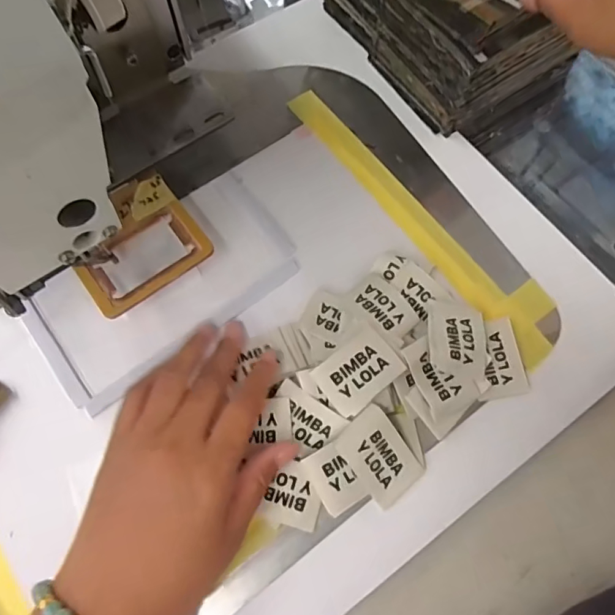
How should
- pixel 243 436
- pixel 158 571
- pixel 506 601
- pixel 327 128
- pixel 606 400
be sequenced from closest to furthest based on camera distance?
1. pixel 158 571
2. pixel 243 436
3. pixel 506 601
4. pixel 606 400
5. pixel 327 128

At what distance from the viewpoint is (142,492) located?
0.23 m

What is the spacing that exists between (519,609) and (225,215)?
1.009ft

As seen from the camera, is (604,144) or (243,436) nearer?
(243,436)

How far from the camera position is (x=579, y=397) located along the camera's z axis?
11.95 inches

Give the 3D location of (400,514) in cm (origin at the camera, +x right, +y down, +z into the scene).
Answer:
(5.3, 11.8, 27.4)

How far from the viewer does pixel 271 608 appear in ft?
0.88

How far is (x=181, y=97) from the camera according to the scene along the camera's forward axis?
34.8 cm

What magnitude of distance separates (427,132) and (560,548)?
29.8cm

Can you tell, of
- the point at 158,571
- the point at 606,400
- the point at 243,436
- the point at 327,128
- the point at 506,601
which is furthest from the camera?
the point at 327,128

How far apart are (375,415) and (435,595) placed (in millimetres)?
111

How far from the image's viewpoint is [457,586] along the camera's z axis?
280mm

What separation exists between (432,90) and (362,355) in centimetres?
20.4

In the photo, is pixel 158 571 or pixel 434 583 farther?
pixel 434 583

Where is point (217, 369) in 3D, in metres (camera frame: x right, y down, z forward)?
(-0.052, 0.036, 0.277)

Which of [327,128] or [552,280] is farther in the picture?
[327,128]

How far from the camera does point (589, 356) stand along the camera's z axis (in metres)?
0.31

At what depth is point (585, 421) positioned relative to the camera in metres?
0.31

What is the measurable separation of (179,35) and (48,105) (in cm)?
20.4

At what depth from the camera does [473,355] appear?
294 millimetres

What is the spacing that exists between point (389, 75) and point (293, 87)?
78 mm

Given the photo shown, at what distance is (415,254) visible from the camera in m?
0.34

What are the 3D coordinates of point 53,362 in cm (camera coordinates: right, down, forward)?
(-16.2, 3.5, 30.7)
